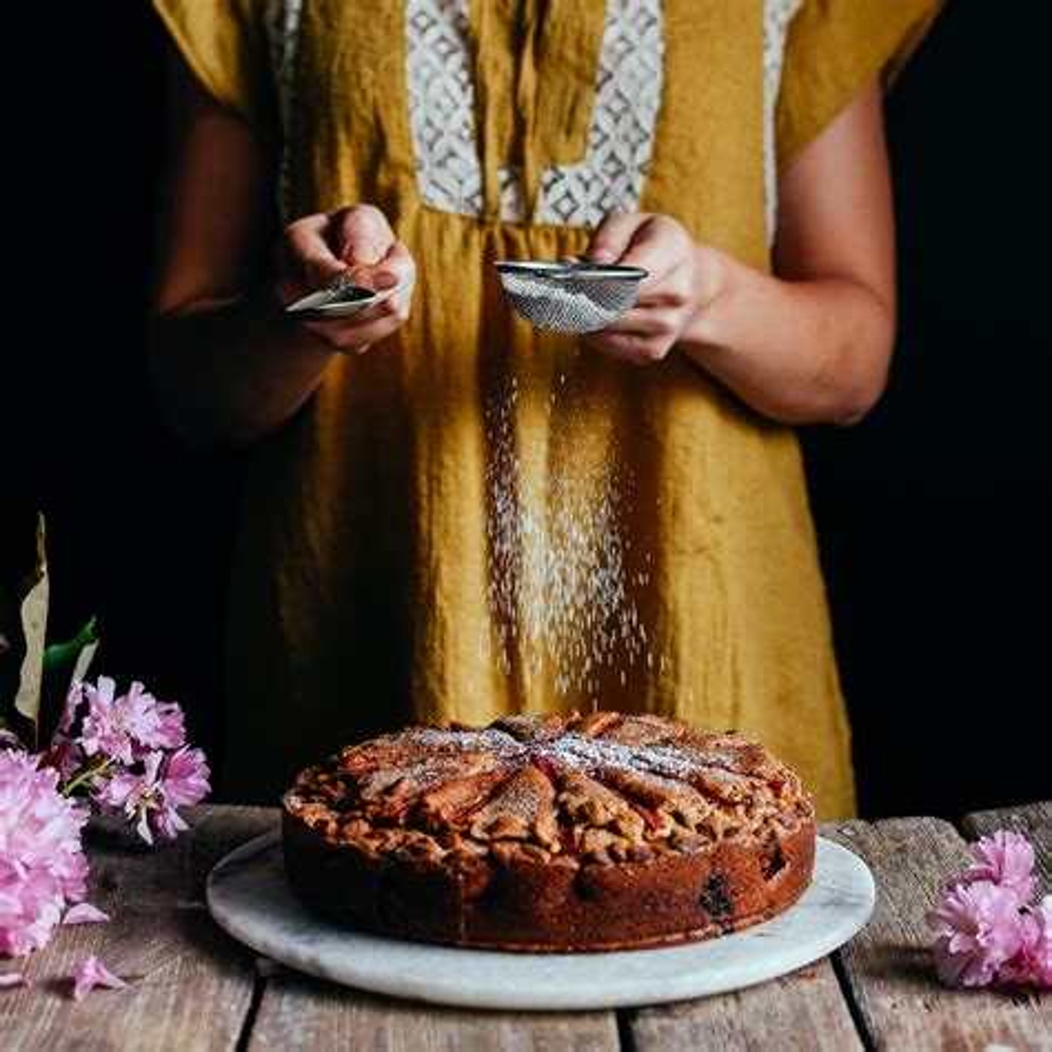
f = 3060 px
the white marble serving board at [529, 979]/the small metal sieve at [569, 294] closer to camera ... white marble serving board
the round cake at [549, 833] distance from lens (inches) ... 54.8
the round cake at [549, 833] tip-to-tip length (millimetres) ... 243
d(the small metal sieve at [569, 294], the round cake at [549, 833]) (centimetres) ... 32.6
